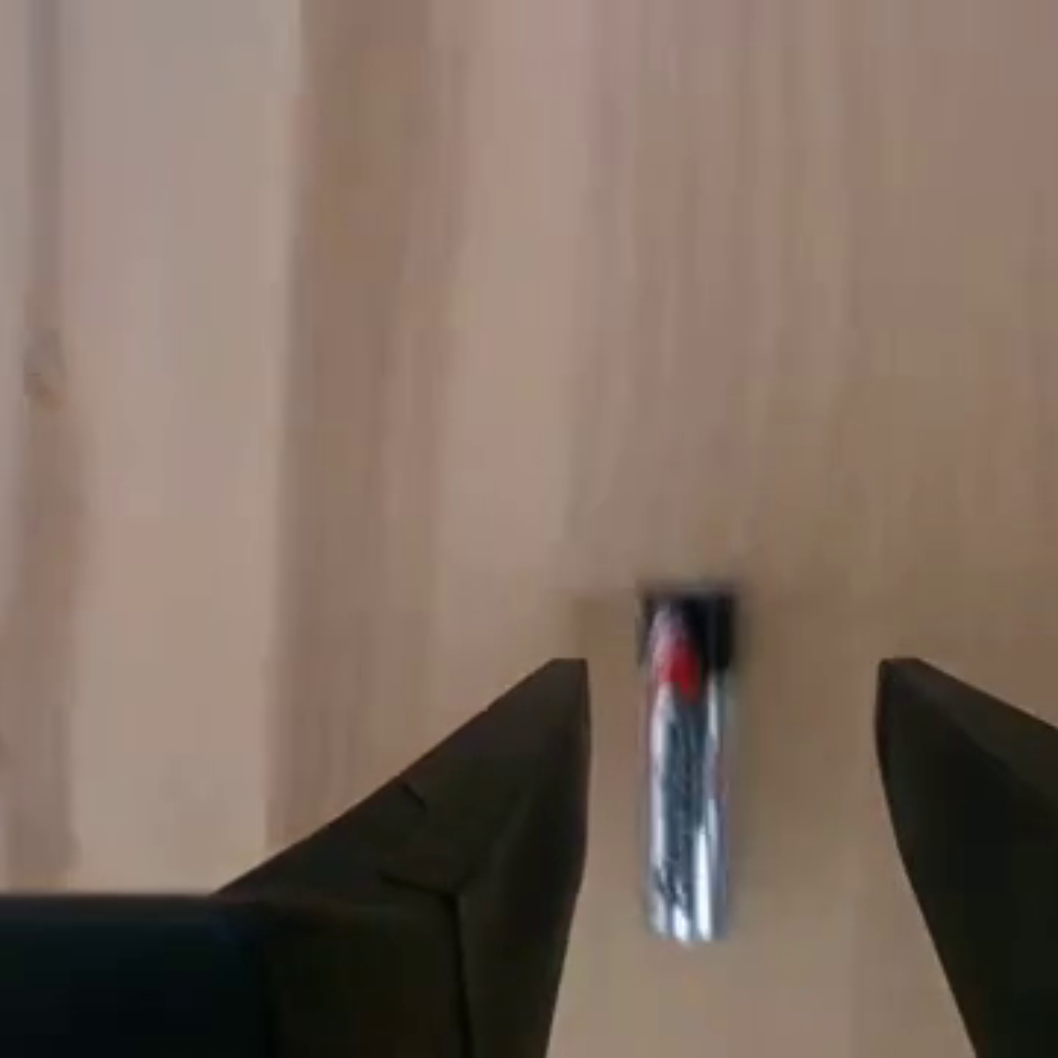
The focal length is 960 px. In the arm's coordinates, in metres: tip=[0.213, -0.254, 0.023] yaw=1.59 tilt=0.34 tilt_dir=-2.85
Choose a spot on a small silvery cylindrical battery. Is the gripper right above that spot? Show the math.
Small silvery cylindrical battery: at (683, 615)
Where the gripper would land: (732, 663)
Gap right in the picture ≈ -0.007 m
Gap up in the picture ≈ 0.007 m
Picture right, in the arm's axes = (cos(yaw), sin(yaw)) = (cos(1.59), sin(1.59)) = (-0.019, 1.000)
Picture up, in the arm's axes = (-sin(yaw), cos(yaw)) = (-1.000, -0.019)
Move = gap right · picture right + gap up · picture up = -0.007 · (-0.019, 1.000) + 0.007 · (-1.000, -0.019) = (-0.007, -0.007) m
Goal = tip + move = (0.213, -0.254) + (-0.007, -0.007) = (0.206, -0.261) m
Length of the move = √((-0.007)² + (-0.007)²) = 0.010 m
Lined up (within 0.02 m)? 0.010 < 0.02, so yes
